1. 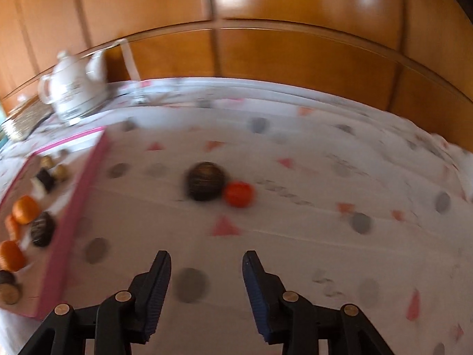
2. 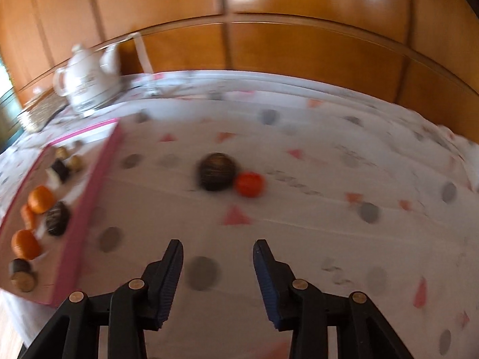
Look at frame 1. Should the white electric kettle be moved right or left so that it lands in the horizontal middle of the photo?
right
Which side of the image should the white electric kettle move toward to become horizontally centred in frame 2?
right
